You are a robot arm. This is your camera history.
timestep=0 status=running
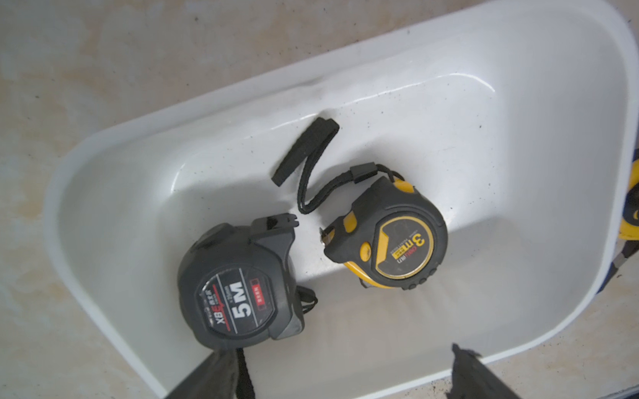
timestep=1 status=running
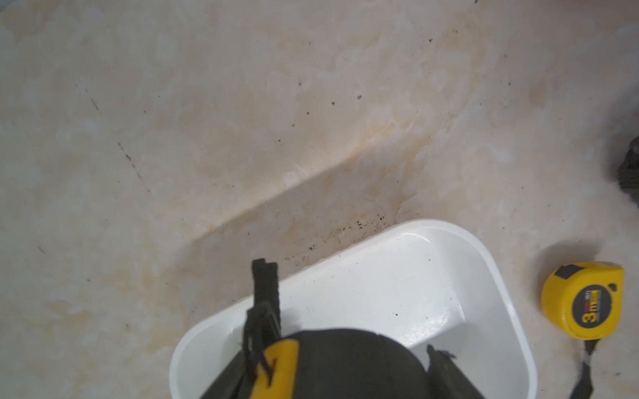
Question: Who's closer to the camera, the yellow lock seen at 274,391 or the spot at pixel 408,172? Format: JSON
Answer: {"result": "yellow lock seen at 274,391"}

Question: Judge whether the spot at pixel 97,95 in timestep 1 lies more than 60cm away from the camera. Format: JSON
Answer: {"result": false}

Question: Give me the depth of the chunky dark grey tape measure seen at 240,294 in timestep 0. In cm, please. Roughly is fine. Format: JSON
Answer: {"result_cm": 14}

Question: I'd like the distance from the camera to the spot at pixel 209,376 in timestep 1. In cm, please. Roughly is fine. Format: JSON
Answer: {"result_cm": 21}

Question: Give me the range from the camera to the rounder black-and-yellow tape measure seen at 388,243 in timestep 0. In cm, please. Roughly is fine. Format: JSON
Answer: {"result_cm": 14}

